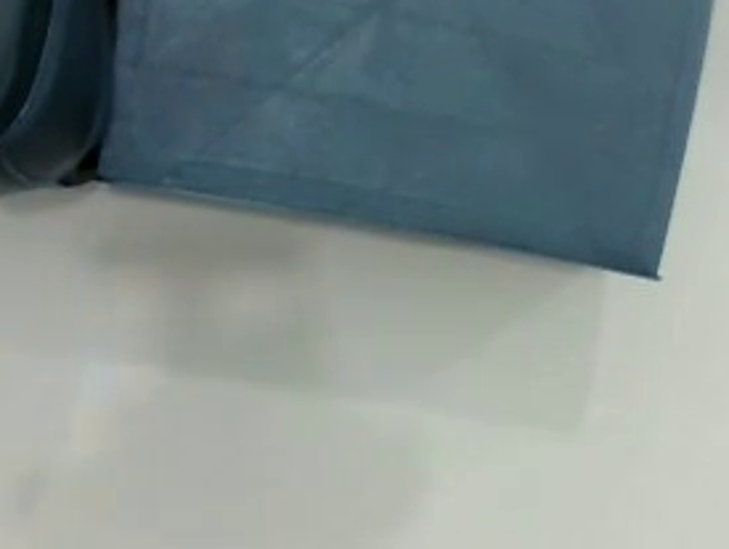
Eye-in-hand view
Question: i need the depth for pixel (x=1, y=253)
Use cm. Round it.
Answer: 38 cm

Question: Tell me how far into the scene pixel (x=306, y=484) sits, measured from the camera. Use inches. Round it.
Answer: 16 in

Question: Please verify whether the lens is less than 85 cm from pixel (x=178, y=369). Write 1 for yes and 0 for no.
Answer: 1

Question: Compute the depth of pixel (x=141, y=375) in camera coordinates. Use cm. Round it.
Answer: 39 cm

